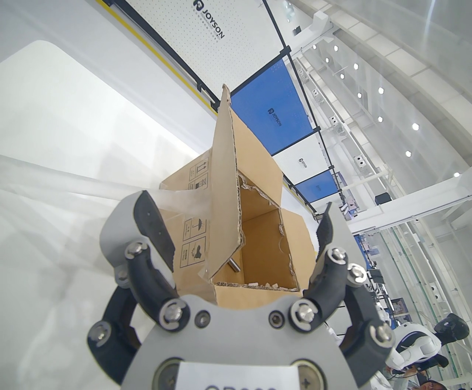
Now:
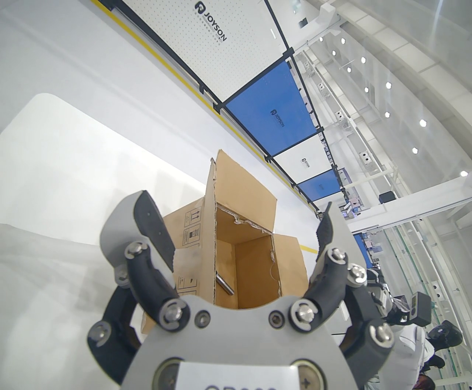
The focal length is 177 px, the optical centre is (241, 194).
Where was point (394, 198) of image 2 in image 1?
[390, 199]
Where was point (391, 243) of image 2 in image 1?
[388, 245]
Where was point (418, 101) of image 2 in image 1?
[410, 104]
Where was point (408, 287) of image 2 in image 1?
[406, 289]
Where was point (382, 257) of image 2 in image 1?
[379, 259]
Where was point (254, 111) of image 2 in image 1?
[252, 110]
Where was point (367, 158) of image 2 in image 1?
[361, 162]
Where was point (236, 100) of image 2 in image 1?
[233, 98]
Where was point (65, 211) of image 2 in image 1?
[56, 150]
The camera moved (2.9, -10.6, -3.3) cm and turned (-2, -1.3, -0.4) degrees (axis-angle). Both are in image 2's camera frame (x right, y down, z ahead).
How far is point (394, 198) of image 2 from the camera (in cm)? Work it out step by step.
Match in image 1: (390, 199)
Lens distortion: too large to triangulate
Estimated depth ≈ 588.7 cm
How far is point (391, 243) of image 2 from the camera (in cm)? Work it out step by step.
Match in image 1: (388, 245)
Lens distortion: too large to triangulate
Estimated depth ≈ 684.3 cm
